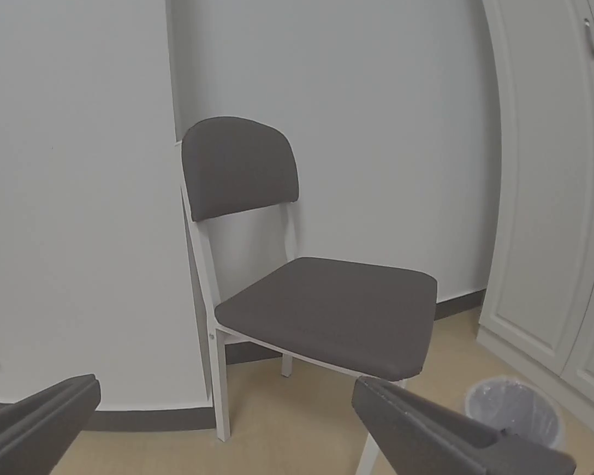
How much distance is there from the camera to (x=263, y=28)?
0.761 metres

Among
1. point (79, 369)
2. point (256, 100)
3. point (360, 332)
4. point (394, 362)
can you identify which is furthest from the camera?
point (256, 100)

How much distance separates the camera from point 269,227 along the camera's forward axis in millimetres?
893

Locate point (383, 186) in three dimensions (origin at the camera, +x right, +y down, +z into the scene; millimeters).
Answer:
(312, -178, 1022)

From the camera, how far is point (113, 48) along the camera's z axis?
1.372 ft

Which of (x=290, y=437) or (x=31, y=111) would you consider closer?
(x=31, y=111)

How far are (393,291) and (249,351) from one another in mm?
628

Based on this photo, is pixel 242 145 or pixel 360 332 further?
pixel 242 145

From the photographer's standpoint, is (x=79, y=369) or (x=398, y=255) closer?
(x=79, y=369)

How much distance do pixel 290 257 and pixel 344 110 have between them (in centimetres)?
51.3

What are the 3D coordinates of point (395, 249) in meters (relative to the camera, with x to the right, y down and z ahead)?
(0.382, 0.046, 1.106)

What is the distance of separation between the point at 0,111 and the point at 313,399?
114.0cm

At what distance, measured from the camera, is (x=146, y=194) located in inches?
19.94

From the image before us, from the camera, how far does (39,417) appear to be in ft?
0.147

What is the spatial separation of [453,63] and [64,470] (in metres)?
1.888

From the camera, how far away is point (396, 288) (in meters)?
0.601

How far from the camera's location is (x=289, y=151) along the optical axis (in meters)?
0.757

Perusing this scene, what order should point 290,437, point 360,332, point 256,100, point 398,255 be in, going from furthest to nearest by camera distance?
point 398,255, point 256,100, point 290,437, point 360,332

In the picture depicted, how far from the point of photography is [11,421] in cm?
3.8

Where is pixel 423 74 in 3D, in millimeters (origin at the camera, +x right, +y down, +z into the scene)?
(504, -602, 983)

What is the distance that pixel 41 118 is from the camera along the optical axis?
0.396 metres

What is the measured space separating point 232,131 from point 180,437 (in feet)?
2.643

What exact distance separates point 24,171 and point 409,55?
1248 mm
